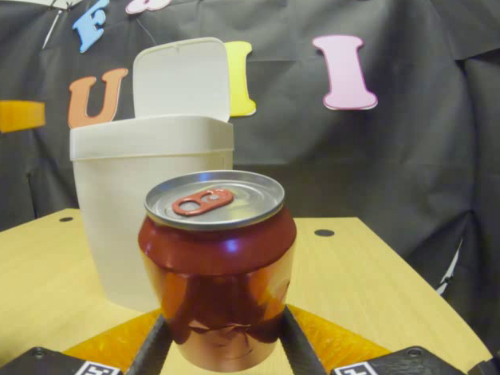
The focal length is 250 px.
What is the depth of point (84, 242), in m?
0.607
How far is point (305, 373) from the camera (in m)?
0.080
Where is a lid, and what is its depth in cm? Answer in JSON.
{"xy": [210, 200], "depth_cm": 9.5}
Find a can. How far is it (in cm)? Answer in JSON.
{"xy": [216, 238], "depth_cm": 8.2}
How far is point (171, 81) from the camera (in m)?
0.423
